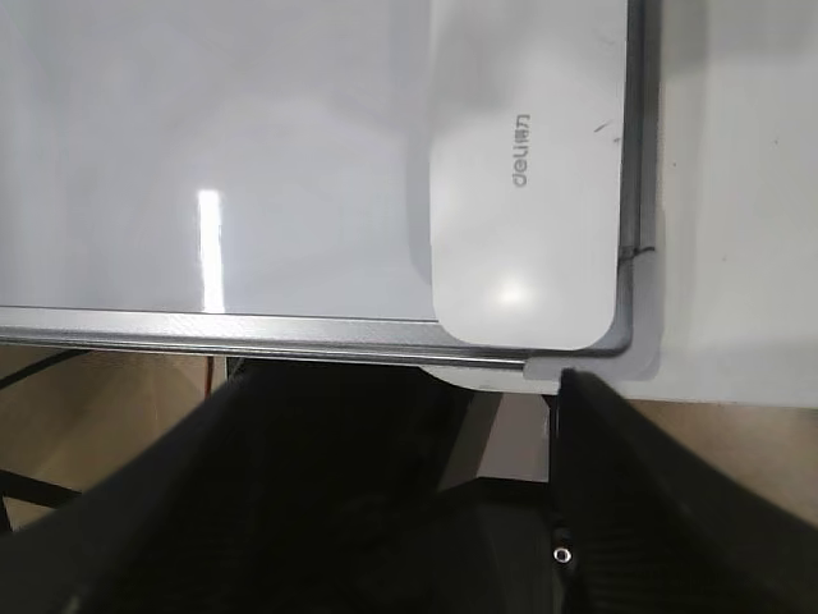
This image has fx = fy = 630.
To get to the eraser located at 527,181 in this view, which way must the board located at 193,154 slide, left or right? Right
what vertical direction in the picture gets the gripper closer to the board located at 193,154, down or up? Up
